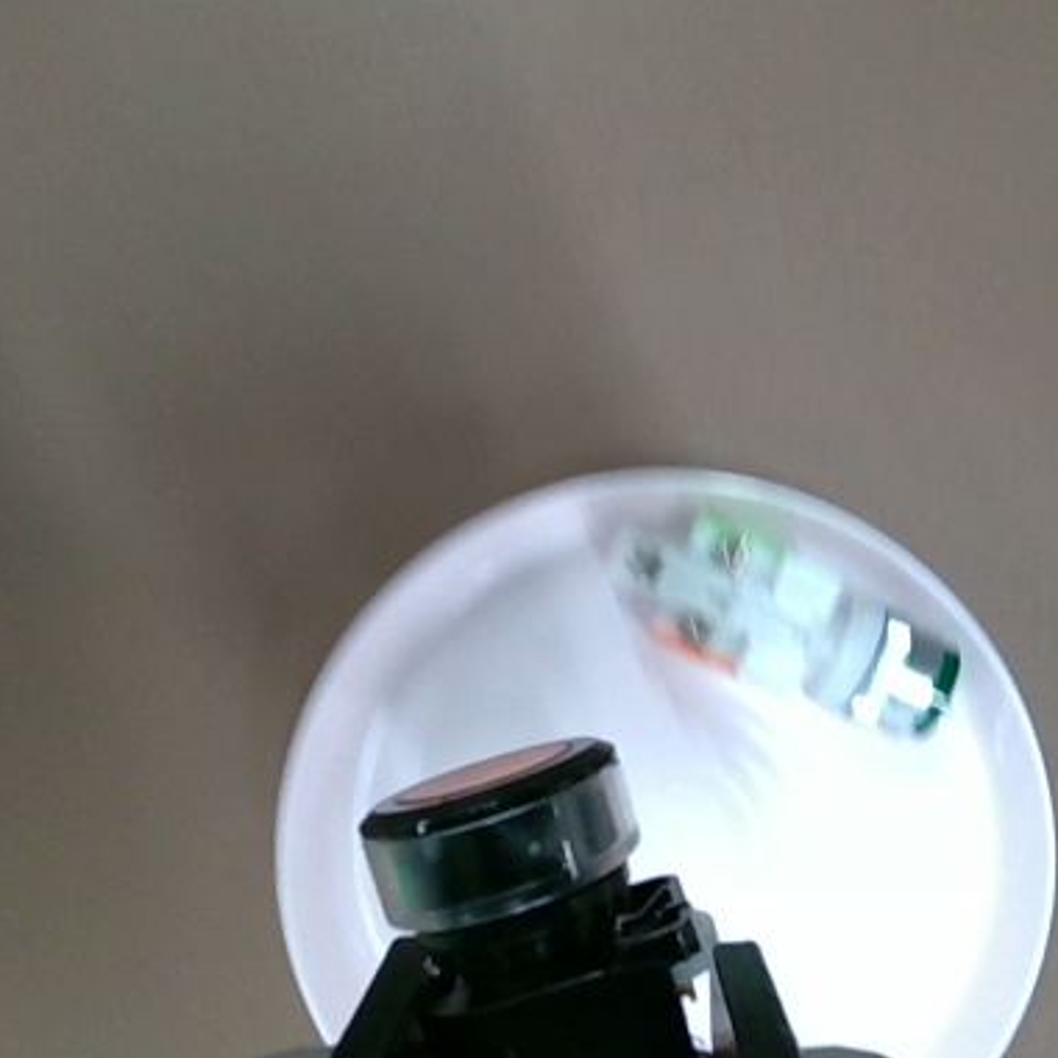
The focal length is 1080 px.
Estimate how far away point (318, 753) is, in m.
0.257
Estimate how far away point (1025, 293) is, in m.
0.269
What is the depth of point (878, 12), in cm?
26.6
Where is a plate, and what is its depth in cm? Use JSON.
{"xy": [881, 861], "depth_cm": 26.8}
